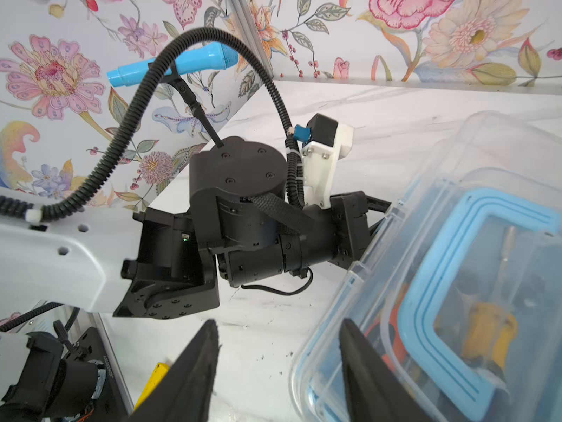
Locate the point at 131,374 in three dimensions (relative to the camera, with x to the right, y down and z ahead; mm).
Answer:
(-231, 236, 371)

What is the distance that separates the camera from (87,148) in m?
0.52

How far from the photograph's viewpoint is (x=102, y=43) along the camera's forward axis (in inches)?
18.68

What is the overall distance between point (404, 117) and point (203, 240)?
448 millimetres

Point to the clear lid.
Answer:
[495,153]

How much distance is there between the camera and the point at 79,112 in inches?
19.27

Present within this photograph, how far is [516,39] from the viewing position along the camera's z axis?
37.2 centimetres

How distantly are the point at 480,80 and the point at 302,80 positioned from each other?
1.456 feet

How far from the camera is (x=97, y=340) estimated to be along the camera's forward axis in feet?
1.35

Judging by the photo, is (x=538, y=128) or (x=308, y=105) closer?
(x=538, y=128)

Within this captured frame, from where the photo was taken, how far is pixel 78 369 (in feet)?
1.14

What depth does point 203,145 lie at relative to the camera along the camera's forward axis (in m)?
0.72

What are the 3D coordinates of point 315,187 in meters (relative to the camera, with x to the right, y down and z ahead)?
(0.036, -0.024, 0.248)

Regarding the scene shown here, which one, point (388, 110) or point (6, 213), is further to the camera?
point (388, 110)

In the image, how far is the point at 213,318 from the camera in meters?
0.37

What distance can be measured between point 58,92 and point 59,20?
12.2 cm

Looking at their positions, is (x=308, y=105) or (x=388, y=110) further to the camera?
(x=308, y=105)

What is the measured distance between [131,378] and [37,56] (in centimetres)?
56.1
